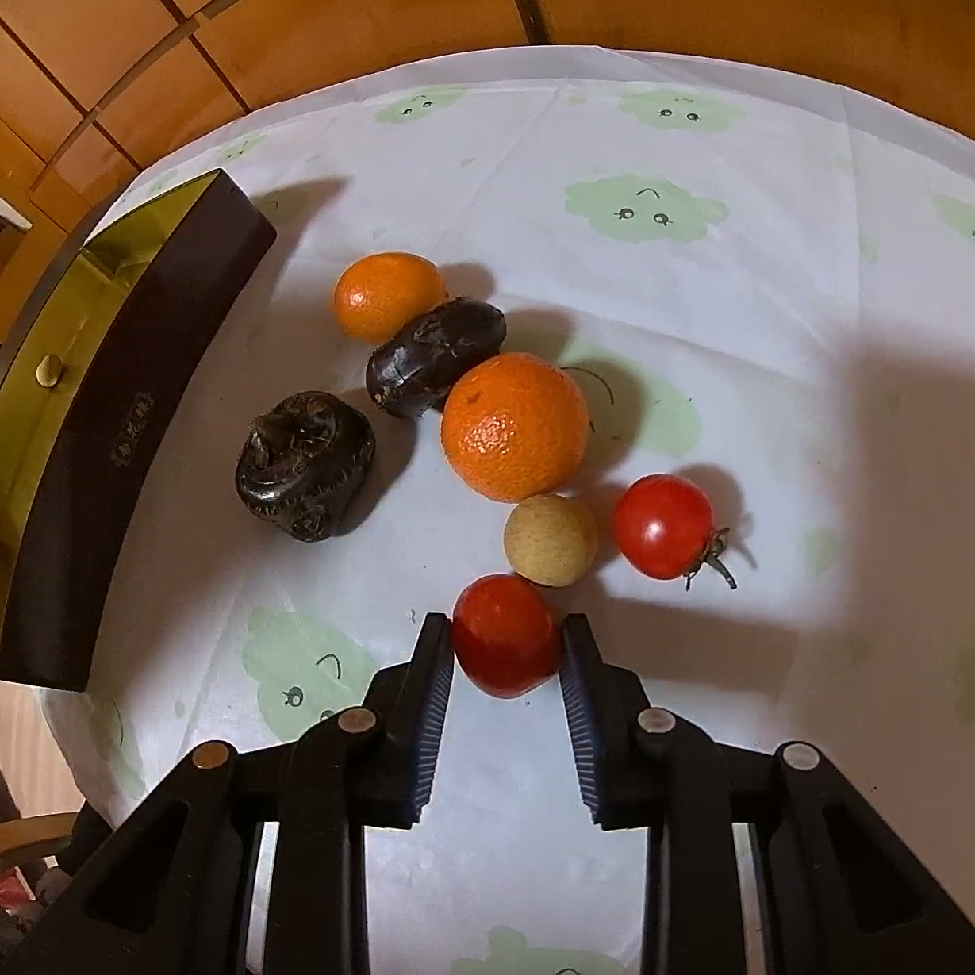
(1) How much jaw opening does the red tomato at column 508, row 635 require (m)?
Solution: 0.026 m
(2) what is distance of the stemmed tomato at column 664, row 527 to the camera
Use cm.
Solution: 11.1 cm
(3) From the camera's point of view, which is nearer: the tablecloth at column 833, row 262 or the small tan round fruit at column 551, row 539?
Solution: the small tan round fruit
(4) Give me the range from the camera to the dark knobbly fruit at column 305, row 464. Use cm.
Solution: 13.7 cm
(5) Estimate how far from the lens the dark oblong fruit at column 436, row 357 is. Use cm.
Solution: 12.8 cm
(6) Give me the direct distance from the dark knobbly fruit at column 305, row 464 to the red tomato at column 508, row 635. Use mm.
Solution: 78 mm
